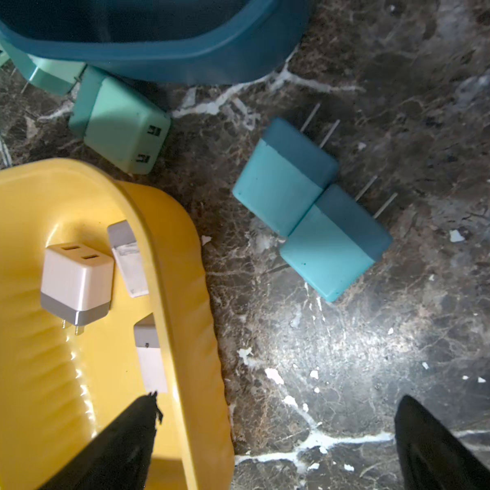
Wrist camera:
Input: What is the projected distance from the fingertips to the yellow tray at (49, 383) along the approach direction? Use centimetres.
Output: 9.0
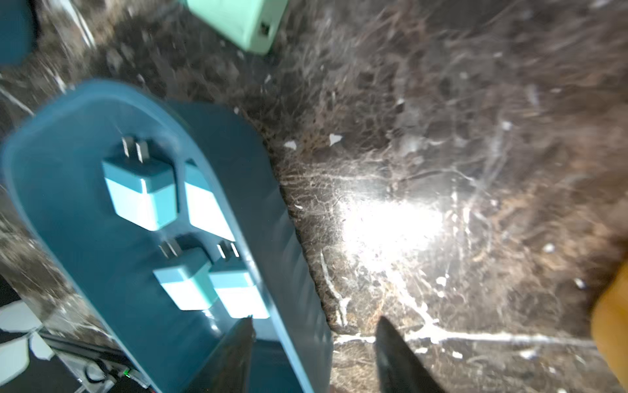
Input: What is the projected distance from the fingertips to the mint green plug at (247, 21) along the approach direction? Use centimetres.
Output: 5.6
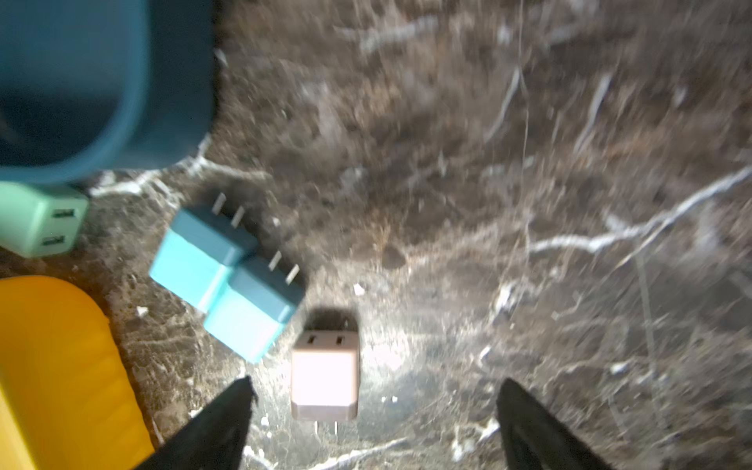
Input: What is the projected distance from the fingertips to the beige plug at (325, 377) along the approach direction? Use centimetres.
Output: 4.6
